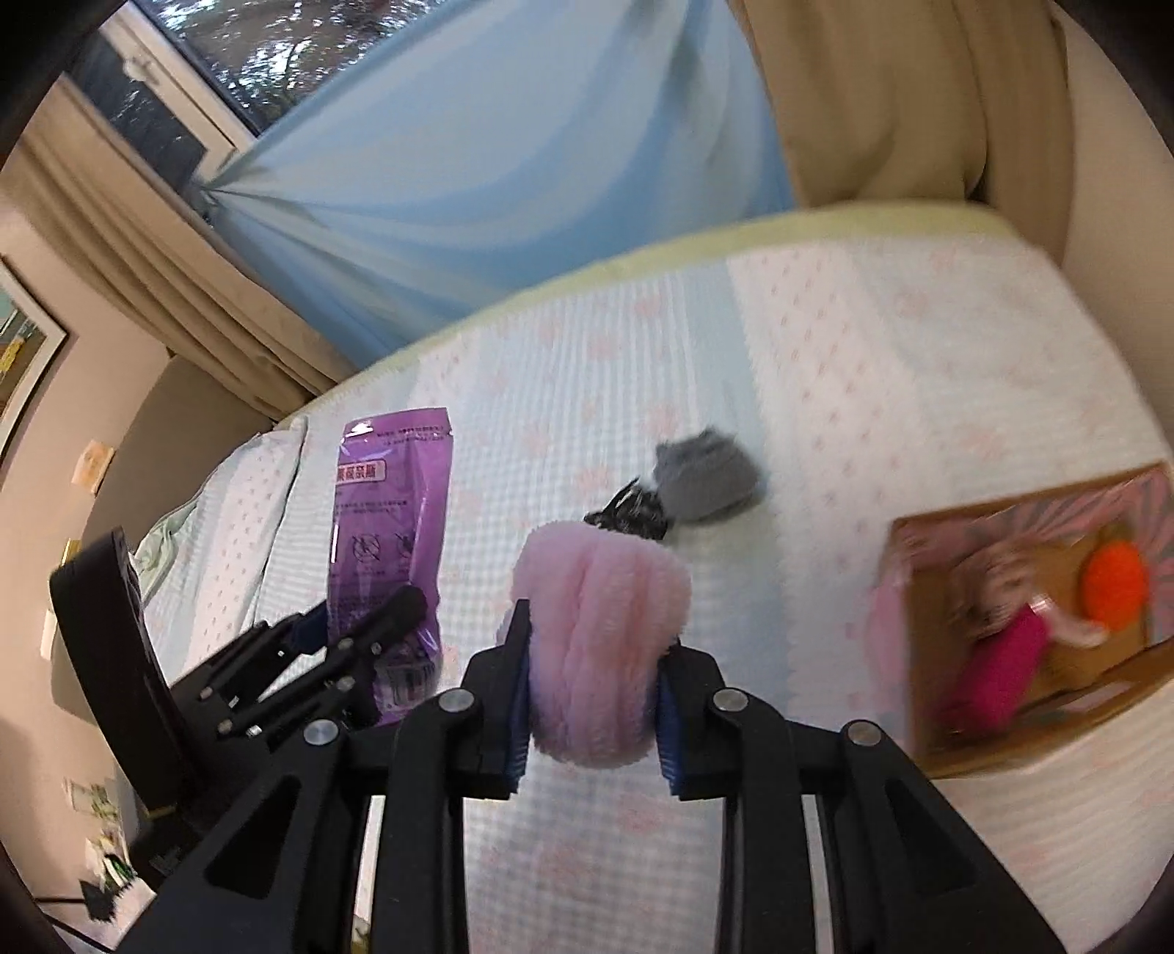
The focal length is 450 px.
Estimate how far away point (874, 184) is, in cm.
49.7
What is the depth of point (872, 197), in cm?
51.6
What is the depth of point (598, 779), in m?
0.356
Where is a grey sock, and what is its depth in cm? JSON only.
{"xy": [706, 475], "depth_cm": 36.8}
